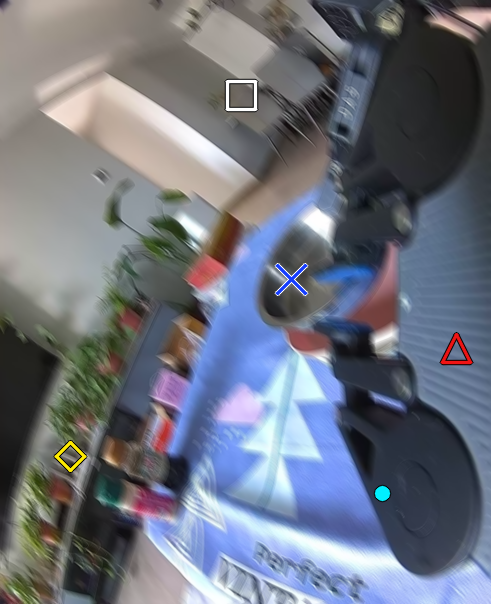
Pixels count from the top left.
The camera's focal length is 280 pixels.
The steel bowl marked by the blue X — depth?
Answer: 8.5 in
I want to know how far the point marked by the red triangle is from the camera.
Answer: 1.7 in
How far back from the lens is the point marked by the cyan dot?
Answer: 2.2 in
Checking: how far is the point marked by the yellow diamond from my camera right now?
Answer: 43.8 in
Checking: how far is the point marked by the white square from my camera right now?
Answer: 75.5 in
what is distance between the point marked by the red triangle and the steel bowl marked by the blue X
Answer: 6.9 in
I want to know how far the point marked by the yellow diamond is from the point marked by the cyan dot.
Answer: 64.9 in
